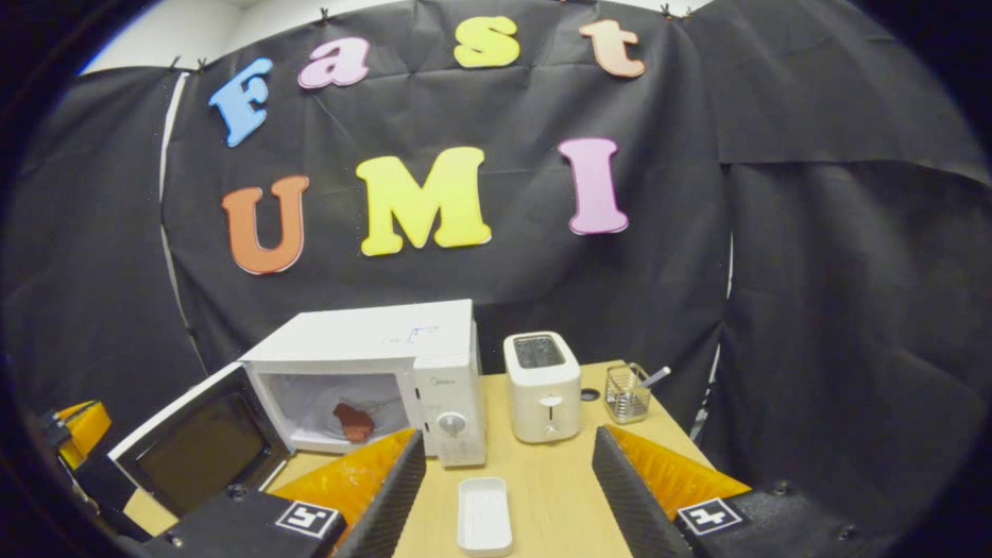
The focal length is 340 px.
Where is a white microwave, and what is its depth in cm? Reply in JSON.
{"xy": [376, 362], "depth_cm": 46.8}
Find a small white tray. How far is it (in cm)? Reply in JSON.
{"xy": [484, 514], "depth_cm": 40.6}
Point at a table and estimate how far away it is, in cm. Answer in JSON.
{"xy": [556, 548], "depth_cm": 33.8}
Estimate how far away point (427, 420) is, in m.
0.472
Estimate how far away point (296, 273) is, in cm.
88.1
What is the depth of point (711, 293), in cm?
92.7
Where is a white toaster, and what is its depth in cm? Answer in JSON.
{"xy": [542, 386], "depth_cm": 54.0}
